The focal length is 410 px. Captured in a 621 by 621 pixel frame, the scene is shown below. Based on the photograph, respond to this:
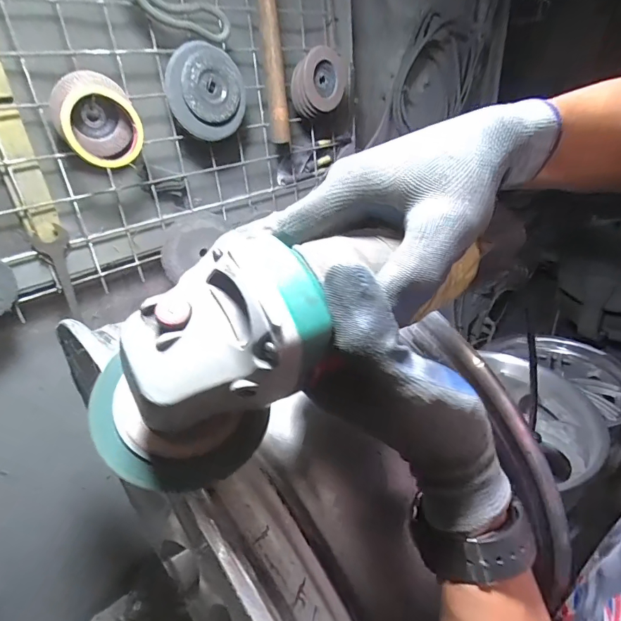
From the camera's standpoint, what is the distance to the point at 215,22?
57.0cm

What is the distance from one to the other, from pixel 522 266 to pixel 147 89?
61.06 inches

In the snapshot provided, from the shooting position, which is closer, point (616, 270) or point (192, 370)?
point (192, 370)

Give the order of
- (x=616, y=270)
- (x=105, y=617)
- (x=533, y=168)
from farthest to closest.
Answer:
1. (x=616, y=270)
2. (x=105, y=617)
3. (x=533, y=168)

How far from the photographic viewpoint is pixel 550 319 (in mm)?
1764

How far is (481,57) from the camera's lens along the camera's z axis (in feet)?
3.610

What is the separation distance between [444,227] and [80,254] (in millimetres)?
532

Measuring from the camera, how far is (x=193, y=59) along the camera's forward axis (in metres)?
0.547

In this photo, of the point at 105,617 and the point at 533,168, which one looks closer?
the point at 533,168

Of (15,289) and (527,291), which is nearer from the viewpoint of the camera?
(15,289)

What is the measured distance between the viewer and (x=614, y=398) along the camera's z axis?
1.246 m

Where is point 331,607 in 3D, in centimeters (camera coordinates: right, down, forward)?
(1.2, 16.9, 23.0)

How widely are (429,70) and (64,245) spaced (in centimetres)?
92.8

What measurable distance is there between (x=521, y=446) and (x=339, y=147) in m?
0.650

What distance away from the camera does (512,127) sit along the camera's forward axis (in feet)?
0.751

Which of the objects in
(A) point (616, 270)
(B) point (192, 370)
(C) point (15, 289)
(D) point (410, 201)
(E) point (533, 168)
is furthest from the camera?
(A) point (616, 270)

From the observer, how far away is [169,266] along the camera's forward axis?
0.641 meters

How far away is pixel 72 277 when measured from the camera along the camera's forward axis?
0.565m

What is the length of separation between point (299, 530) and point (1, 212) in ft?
1.670

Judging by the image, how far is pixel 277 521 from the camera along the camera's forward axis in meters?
0.237

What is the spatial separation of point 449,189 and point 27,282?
0.551m

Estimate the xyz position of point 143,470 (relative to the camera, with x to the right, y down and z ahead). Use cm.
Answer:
(-8.7, 8.3, 21.1)

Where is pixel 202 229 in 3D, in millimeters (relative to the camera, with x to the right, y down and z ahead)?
(-173, -129, 648)
